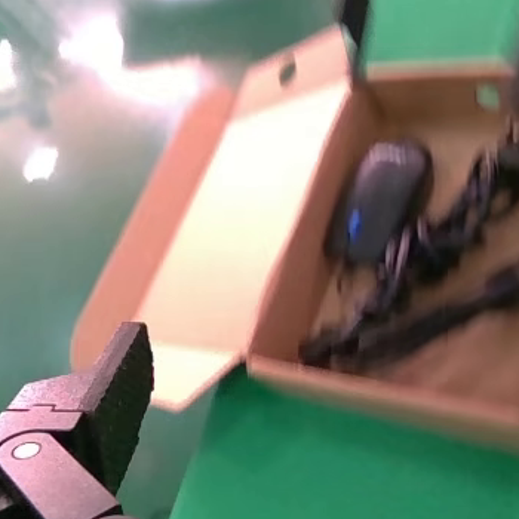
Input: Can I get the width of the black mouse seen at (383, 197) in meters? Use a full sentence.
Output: To grasp the black mouse seen at (383, 197), the gripper must open about 0.053 m.
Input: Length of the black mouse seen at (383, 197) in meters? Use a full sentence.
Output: Lengthwise, the black mouse seen at (383, 197) comes in at around 0.100 m.
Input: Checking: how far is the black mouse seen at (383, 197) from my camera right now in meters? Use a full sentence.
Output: The camera sees the black mouse seen at (383, 197) at a depth of 0.452 m.
